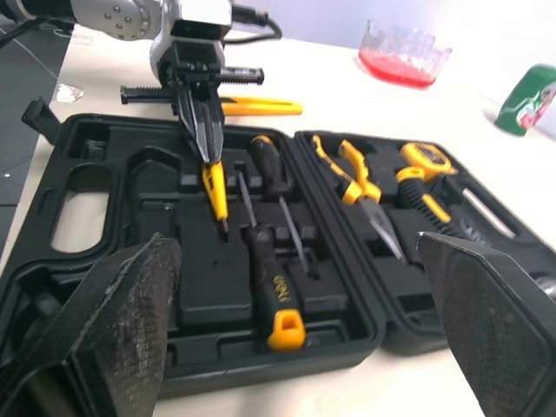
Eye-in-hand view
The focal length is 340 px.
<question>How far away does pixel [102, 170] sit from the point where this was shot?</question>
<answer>0.244 m.</answer>
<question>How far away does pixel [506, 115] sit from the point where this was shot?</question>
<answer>0.650 m.</answer>
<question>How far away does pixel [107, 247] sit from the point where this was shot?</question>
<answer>0.192 m.</answer>
